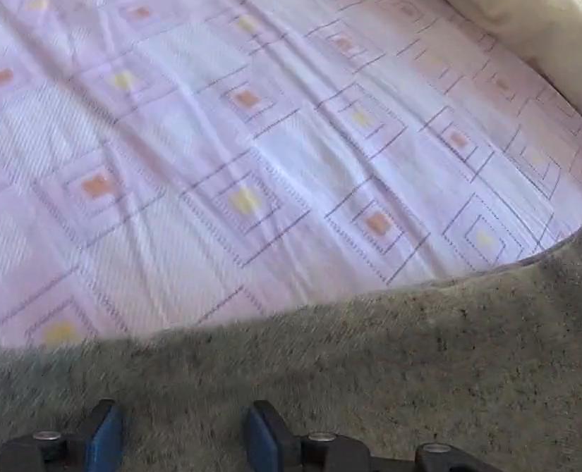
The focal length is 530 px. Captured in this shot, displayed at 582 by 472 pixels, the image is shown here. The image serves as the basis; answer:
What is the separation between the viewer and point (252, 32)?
0.27 meters

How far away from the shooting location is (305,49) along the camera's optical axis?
0.27 meters

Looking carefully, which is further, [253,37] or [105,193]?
[253,37]

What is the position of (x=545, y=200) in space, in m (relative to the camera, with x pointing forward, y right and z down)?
(0.271, 0.142, -0.022)

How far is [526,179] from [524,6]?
118 millimetres

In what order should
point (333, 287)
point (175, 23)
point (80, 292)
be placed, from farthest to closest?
1. point (175, 23)
2. point (333, 287)
3. point (80, 292)

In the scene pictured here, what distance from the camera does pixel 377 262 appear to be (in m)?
0.21

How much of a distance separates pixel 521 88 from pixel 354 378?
0.844 ft

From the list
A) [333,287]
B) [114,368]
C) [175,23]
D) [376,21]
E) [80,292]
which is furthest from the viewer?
[376,21]

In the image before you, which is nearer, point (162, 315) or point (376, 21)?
point (162, 315)

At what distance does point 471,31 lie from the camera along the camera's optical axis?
32.8 cm

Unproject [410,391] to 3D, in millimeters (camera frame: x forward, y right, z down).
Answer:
(158, 38, 47)

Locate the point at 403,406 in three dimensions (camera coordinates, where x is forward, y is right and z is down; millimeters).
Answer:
(156, 36, 51)

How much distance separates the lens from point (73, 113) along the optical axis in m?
0.21

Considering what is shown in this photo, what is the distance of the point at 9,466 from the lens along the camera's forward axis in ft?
0.25

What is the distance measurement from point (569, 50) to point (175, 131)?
25.2cm

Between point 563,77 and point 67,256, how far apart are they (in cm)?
30.4

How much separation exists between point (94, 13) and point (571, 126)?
293 millimetres

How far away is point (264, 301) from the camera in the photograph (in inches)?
7.23

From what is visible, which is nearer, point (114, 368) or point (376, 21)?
point (114, 368)

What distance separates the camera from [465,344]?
6.67 inches

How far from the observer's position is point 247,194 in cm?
20.8

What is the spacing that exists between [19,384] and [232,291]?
0.261 ft
